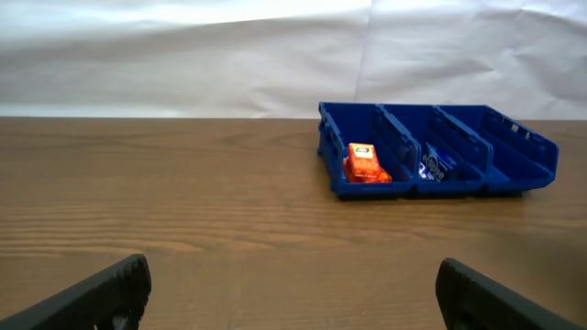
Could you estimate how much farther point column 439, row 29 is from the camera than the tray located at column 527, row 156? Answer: 4.8 in
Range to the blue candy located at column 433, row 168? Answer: 17.4 in
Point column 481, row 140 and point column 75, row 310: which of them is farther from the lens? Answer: point column 481, row 140
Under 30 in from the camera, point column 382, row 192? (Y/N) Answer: Y
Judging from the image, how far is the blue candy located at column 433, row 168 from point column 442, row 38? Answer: 10.7 in
